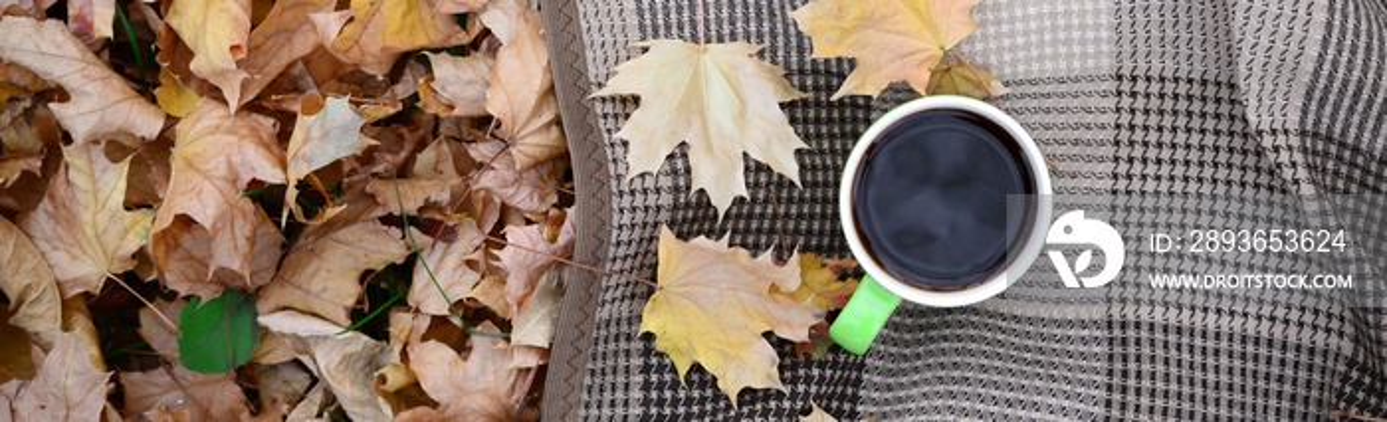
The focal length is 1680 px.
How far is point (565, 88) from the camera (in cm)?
79.4
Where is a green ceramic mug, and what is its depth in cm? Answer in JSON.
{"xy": [864, 238], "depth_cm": 73.1}
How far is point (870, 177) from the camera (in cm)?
73.6
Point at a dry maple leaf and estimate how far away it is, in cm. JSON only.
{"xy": [708, 113], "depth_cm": 76.9}
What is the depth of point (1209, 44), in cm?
75.8
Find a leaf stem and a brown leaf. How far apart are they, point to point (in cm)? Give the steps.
Leaf stem: at (573, 262), depth ≈ 79.7 cm
Brown leaf: at (216, 197), depth ≈ 79.6 cm
Gap in the image plane ≈ 17.2 cm
Depth gap = 79.7 − 79.6 = 0.1 cm
Straight-line distance = √(gap in the image plane² + depth gap²) = √(17.2² + 0.1²) = 17.2 cm
